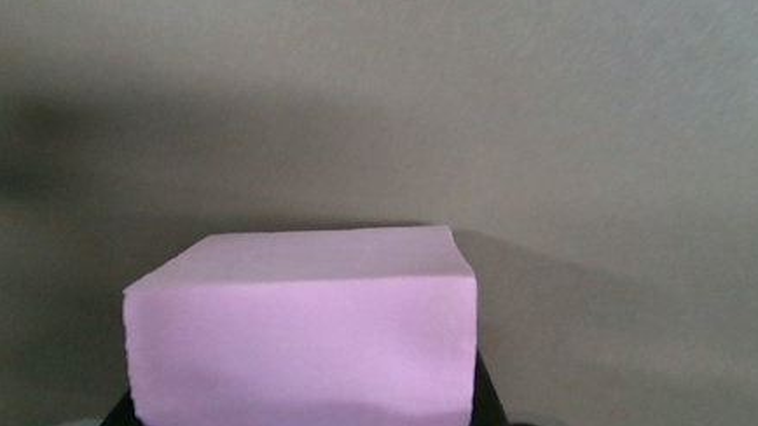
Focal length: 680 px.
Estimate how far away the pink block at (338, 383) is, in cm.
12.0
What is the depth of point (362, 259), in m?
0.137
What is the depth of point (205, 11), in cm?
18.0
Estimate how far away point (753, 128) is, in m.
0.174
